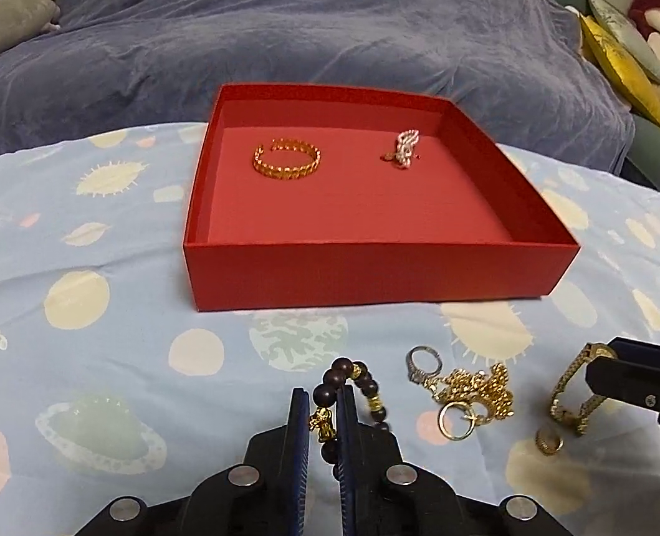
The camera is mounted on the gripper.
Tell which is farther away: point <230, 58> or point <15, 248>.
Point <230, 58>.
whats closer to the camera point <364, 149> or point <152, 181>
Point <152, 181>.
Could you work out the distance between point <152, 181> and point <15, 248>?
12.6 centimeters.
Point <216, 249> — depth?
17.7 centimeters.
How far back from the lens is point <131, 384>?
16.8 centimeters.
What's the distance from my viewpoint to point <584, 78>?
97.0 centimeters.
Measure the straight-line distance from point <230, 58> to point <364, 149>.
50.2 centimeters.
